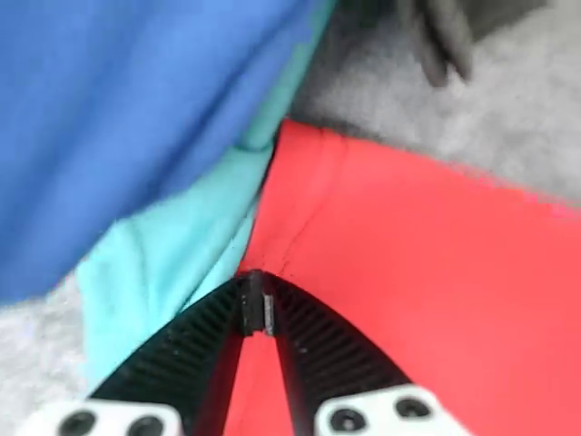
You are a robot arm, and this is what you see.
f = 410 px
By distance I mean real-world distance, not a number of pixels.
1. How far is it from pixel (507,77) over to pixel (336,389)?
0.095 m
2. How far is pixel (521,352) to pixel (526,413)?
0.028 m
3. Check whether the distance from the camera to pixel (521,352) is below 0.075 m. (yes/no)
no
